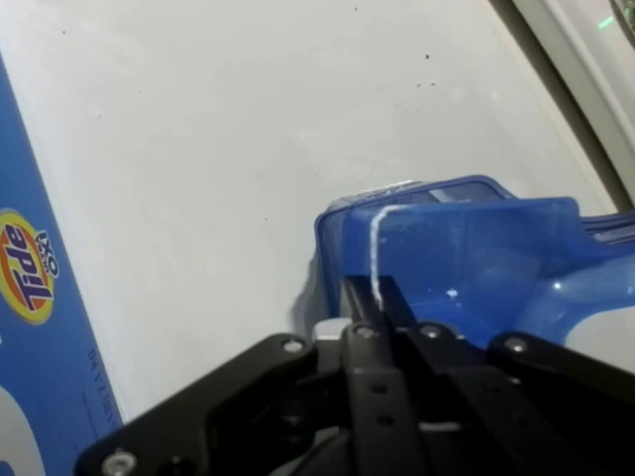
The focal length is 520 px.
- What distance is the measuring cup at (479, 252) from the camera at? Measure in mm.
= 193
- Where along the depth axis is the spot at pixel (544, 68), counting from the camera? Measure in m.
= 0.293
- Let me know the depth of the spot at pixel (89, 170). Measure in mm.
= 248
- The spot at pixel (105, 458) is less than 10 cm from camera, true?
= yes
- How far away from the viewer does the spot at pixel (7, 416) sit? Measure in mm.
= 167
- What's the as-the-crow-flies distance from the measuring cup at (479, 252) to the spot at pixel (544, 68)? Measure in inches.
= 6.0
